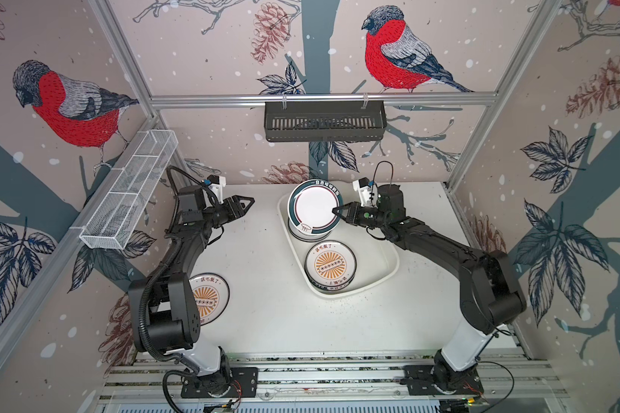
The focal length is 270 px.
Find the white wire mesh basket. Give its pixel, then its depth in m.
(129, 184), 0.812 m
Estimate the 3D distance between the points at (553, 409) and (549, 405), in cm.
1.2
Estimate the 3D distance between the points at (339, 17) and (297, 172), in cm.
60.3
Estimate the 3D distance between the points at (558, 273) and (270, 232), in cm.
88.9
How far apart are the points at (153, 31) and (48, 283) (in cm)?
72.4
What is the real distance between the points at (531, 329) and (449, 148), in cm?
69.1
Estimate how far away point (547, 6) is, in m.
0.734
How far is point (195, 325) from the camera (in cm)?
49.3
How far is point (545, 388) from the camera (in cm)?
73.9
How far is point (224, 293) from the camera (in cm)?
91.2
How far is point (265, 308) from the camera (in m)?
0.884
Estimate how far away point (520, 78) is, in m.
0.868
